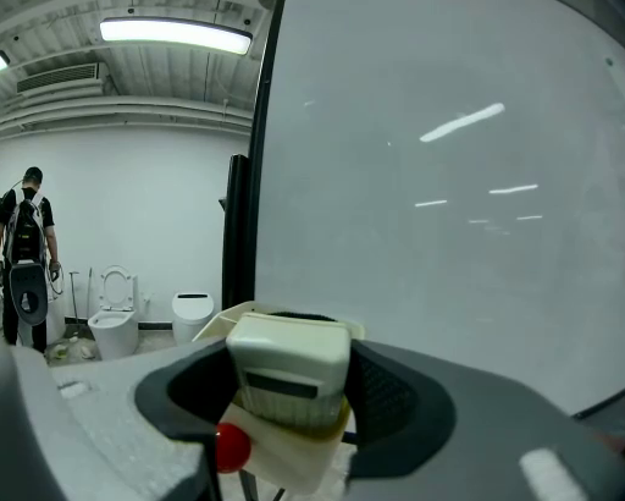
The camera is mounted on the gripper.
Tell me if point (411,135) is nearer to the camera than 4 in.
No.
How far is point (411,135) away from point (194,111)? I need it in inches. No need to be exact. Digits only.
96
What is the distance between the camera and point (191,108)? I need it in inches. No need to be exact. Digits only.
57
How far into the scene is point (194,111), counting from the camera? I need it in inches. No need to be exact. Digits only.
60
